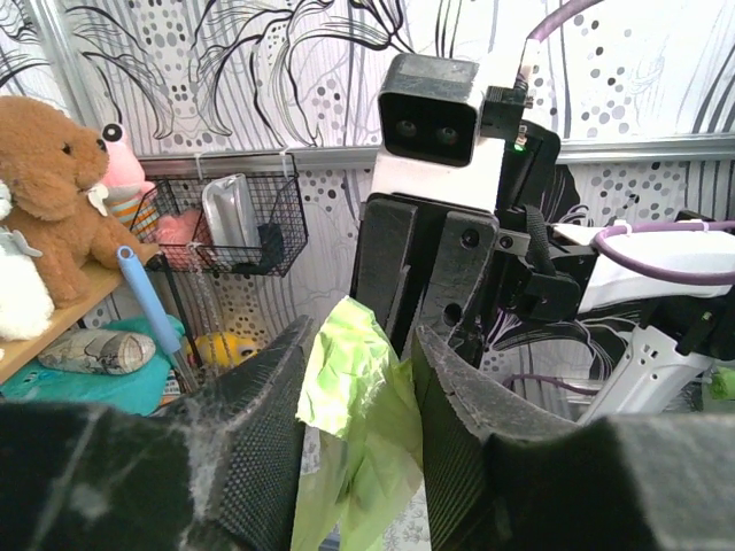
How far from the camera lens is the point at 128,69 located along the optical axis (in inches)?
28.30

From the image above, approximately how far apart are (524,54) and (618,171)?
1.837ft

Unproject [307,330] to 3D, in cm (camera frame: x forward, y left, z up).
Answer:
(13.2, 1.8, -1.4)

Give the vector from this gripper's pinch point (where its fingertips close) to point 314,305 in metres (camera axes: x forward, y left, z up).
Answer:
(0.754, 0.106, -0.031)

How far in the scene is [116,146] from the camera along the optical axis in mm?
687

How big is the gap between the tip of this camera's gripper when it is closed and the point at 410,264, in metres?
0.04

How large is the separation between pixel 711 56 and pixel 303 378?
26.85 inches

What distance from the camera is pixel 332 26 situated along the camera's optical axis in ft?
2.05

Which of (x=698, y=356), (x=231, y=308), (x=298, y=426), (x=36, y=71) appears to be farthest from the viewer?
(x=231, y=308)

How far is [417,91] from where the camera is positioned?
0.524 feet

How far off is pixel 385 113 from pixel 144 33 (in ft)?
2.29

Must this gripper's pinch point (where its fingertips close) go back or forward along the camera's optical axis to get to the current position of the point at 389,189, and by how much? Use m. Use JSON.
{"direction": "forward", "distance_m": 0.037}

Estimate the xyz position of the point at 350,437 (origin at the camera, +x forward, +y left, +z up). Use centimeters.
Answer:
(12.4, 0.5, -4.3)

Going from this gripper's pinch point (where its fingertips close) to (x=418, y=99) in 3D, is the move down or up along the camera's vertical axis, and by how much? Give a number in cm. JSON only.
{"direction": "up", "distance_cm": 8.1}

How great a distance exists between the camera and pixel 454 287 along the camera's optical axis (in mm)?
171

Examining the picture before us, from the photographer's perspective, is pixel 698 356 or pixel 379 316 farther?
pixel 698 356

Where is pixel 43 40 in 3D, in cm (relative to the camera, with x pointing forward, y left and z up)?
(69.5, 50.9, 37.9)

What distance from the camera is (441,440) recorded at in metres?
0.10

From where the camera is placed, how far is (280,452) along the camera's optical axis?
0.334 ft

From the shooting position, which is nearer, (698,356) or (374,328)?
(374,328)

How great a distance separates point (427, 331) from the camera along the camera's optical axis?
0.14 meters

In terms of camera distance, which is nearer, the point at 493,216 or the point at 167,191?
the point at 493,216

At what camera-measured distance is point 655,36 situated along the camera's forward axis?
547 mm

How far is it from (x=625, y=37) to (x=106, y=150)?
2.141ft

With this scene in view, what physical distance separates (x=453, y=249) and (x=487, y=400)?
94 mm

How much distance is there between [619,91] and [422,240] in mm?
566

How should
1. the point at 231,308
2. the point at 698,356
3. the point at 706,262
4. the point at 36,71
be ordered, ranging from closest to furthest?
1. the point at 706,262
2. the point at 698,356
3. the point at 36,71
4. the point at 231,308
